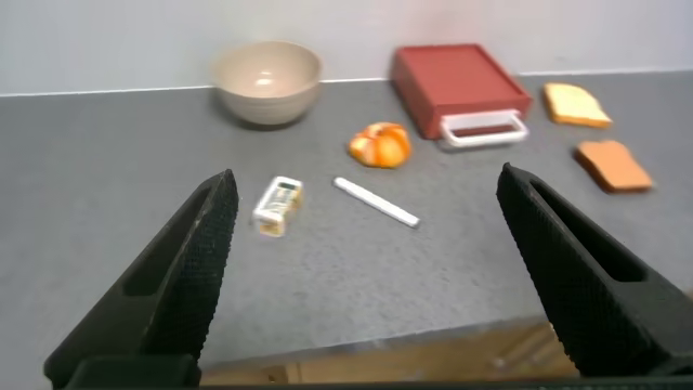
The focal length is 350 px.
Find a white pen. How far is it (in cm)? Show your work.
Location: (354, 190)
Edges: (335, 179), (418, 224)
Apparent span = √((418 − 335)² + (224 − 179)²) = 94 px
True span ≈ 14.7 cm
Distance = focal length × true span ÷ apparent span = 350 × 14.7 ÷ 94 = 54.7 cm
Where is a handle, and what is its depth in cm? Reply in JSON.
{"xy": [492, 118], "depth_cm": 63.9}
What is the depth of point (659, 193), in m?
0.601
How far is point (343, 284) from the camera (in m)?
0.456
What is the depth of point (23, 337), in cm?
38.9
